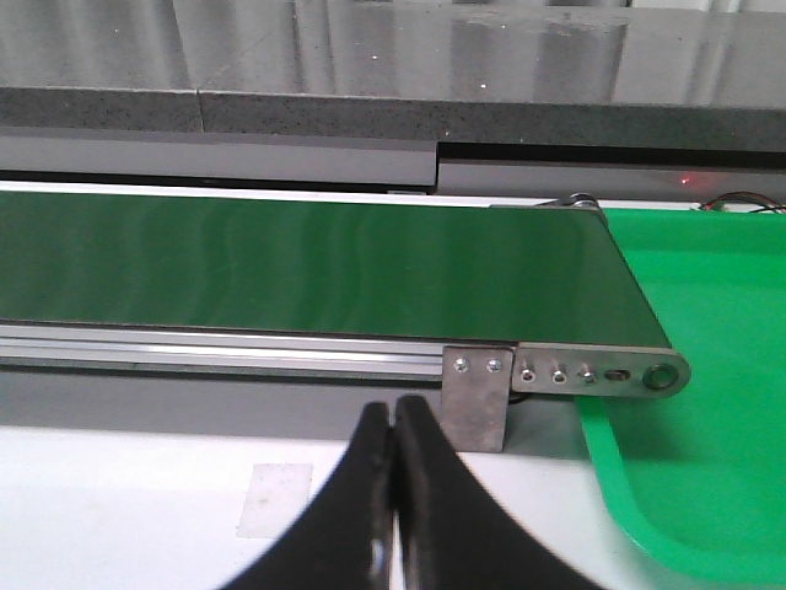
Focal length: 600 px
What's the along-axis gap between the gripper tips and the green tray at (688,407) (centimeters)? About 20.5 centimeters along the axis.
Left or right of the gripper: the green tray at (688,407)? Right, no doubt.
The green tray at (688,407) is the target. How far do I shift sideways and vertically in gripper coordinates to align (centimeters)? Shift 16.7 centimeters to the right and 12.0 centimeters down.
